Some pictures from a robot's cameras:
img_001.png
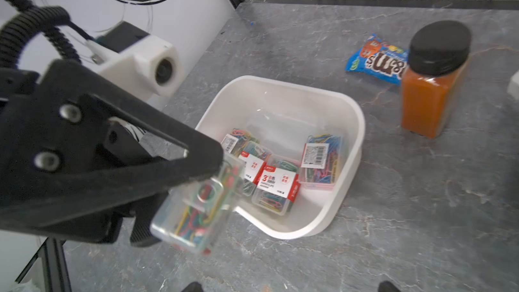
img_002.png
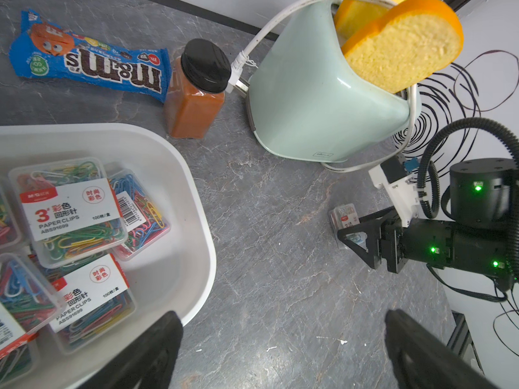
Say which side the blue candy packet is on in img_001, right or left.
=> right
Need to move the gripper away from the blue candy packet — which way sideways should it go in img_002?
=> right
